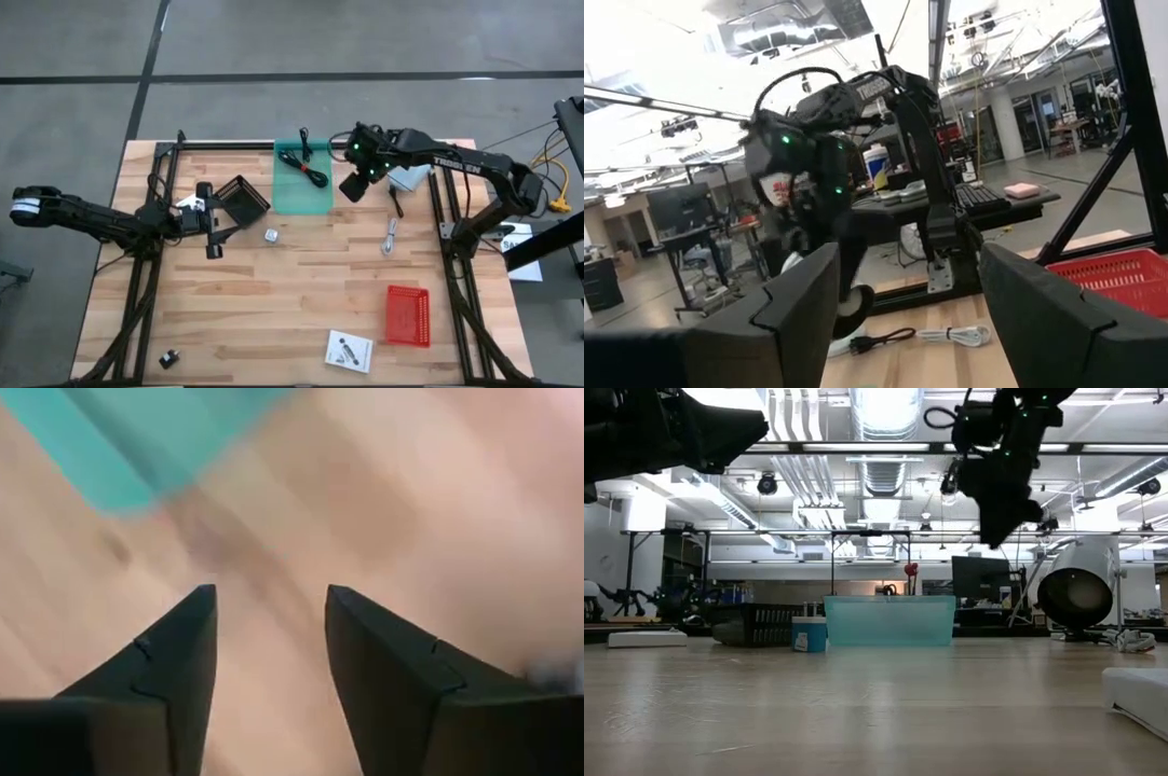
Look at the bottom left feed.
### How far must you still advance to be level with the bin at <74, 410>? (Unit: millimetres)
Still 170 mm.

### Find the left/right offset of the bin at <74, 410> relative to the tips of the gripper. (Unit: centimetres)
10.5 cm left or so.

